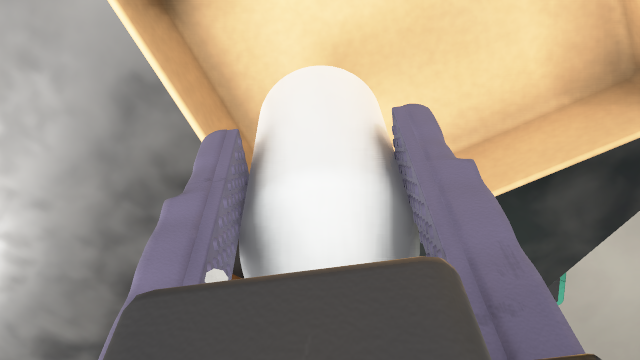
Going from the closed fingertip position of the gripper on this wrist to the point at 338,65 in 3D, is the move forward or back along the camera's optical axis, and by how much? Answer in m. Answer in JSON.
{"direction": "forward", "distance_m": 0.134}

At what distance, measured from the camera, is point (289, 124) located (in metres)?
0.164

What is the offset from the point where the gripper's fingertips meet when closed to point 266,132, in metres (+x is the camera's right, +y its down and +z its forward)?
(-0.016, -0.003, 0.004)

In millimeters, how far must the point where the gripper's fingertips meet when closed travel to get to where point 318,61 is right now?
143

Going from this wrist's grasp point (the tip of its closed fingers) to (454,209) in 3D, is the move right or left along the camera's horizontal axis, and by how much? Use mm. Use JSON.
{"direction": "right", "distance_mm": 27}

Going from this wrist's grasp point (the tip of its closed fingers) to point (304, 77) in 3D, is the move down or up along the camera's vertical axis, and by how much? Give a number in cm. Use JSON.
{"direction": "up", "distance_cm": 2.5}

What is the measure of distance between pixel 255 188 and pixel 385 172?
3.4cm

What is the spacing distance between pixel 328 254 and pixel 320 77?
0.306 ft

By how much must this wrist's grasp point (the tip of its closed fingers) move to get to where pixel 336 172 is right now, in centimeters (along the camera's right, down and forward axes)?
(0.4, 1.0, -3.5)

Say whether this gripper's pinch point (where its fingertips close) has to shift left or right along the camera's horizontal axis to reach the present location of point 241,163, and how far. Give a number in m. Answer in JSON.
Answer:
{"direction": "left", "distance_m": 0.022}

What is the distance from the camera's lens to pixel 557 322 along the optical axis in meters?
0.083

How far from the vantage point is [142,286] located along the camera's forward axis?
10.4cm

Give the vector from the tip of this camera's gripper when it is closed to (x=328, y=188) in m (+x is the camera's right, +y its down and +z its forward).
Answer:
(0.002, 0.013, -0.039)

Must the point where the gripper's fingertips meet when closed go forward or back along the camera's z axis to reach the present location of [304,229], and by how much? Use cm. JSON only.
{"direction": "back", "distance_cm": 4.7}

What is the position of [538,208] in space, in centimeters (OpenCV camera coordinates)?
(14.2, 1.9, 35.9)

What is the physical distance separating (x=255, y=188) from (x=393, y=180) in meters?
0.036

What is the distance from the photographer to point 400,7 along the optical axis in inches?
11.34

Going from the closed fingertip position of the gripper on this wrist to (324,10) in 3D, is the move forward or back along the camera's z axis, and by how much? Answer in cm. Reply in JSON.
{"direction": "forward", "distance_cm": 11.9}

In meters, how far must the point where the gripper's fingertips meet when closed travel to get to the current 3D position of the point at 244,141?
0.152

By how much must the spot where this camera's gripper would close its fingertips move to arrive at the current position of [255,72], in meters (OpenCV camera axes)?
(-0.035, -0.047, 0.135)
